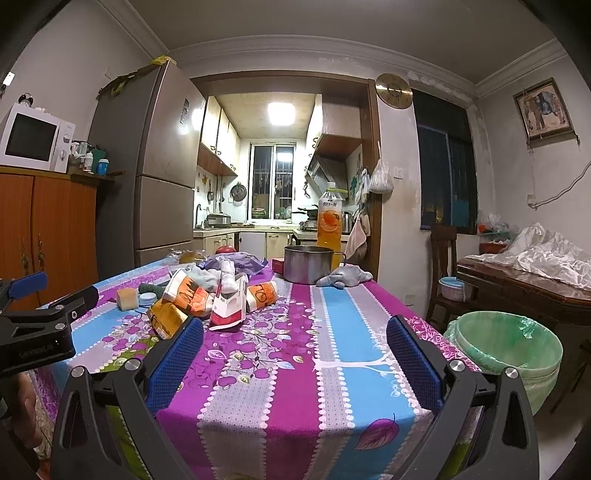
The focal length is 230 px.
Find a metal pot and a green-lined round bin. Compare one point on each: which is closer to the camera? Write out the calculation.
Metal pot: pixel (306, 265), depth ≈ 58.5 cm
Green-lined round bin: pixel (477, 335), depth ≈ 34.1 cm
Comparison: 34.1 < 58.5
Closer: green-lined round bin
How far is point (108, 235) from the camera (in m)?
0.867
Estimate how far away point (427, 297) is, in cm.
165.6
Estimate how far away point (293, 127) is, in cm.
307.3
